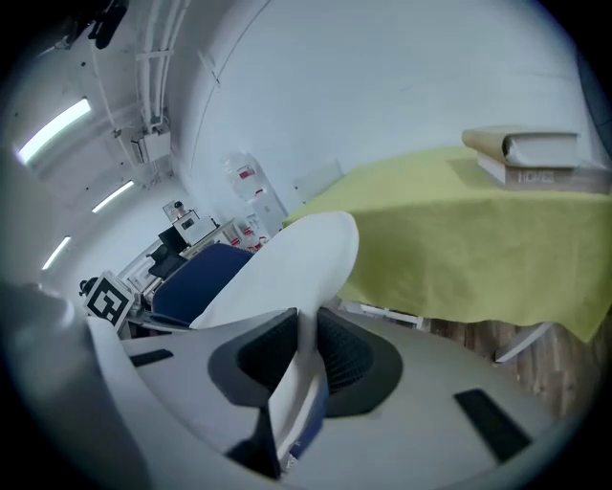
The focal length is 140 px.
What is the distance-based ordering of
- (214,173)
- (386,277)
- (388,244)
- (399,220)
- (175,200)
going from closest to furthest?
1. (399,220)
2. (388,244)
3. (386,277)
4. (214,173)
5. (175,200)

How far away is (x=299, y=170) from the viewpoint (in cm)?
110.8

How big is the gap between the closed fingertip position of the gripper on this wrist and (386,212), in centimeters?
22.6

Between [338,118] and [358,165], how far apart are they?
311mm

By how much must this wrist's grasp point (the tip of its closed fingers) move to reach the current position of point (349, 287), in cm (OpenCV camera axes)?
(14.9, 9.6, 35.1)

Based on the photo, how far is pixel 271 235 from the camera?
144.6 cm

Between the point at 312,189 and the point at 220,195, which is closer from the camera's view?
the point at 312,189

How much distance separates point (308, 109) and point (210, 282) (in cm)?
108.7

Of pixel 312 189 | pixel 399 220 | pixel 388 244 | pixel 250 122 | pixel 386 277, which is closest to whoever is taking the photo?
pixel 399 220

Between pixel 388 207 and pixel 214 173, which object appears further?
pixel 214 173

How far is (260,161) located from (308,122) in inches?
26.89

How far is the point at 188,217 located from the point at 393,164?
3.031 meters

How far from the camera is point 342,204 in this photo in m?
0.332

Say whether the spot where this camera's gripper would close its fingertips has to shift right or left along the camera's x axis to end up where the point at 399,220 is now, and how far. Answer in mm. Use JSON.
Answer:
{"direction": "right", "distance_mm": 171}

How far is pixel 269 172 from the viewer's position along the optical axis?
1330mm

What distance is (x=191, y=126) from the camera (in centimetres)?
164.4

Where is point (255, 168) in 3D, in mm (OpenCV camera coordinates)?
(-522, -761, 1351)

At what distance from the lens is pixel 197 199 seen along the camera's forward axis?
373.5 centimetres

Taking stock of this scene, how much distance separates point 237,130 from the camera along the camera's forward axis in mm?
1193

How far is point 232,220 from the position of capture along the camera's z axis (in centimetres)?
230.0

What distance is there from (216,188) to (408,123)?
2826mm

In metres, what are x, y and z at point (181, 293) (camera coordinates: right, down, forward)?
(-0.348, 0.141, 0.315)

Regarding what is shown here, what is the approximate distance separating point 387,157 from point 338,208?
65.6cm

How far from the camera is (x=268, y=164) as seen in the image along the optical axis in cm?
126.1

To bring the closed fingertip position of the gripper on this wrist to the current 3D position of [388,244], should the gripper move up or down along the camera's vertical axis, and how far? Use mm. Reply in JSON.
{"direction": "up", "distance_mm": 49}

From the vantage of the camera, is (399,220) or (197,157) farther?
(197,157)

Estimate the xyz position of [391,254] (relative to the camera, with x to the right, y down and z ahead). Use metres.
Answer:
(0.180, 0.024, 0.280)
